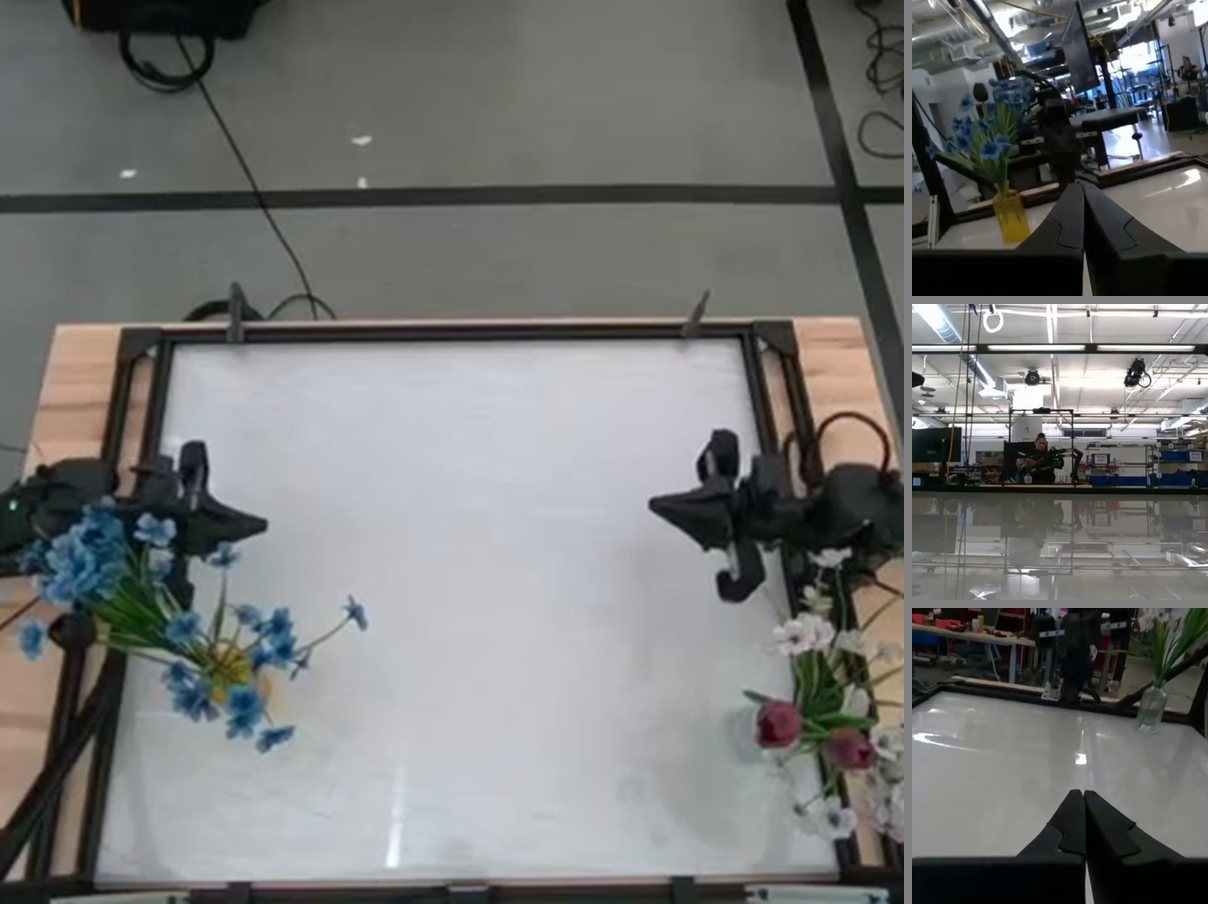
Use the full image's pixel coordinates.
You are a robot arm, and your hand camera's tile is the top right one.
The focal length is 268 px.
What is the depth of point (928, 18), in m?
4.508
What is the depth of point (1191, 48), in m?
5.051
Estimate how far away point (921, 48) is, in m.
4.863
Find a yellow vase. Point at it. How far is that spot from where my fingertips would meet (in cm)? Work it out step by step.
Where the fingertips would meet: pixel (1083, 194), depth ≈ 10.9 cm
Yellow vase: pixel (1010, 215), depth ≈ 57.0 cm
Forward = object depth − fingertip depth = 57.0 − 10.9 = 46.1 cm
Right of the fingertips ≈ -11.2 cm
Down from the fingertips ≈ 12.4 cm
Distance = √(forward² + right² + down²) = √(46.1² + (-11.2)² + 12.4²) = 49.0 cm
